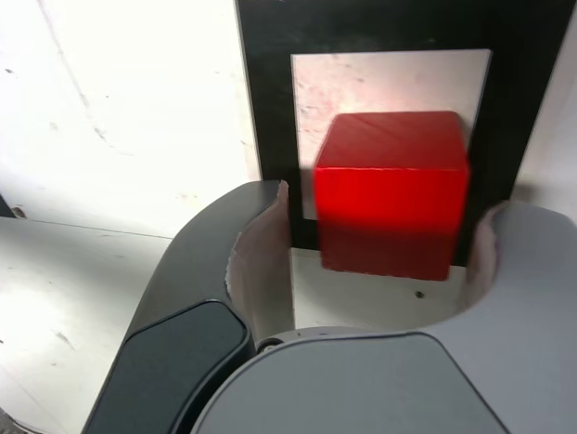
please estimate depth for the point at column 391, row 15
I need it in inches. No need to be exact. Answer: It's 4 in away.
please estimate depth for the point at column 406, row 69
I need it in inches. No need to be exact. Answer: It's 5 in away.
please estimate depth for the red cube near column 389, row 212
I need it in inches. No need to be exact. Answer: It's 4 in away.
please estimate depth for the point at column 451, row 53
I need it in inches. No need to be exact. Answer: It's 4 in away.
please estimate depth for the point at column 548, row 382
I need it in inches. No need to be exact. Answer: It's 2 in away.
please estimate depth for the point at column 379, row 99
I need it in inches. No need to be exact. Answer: It's 5 in away.
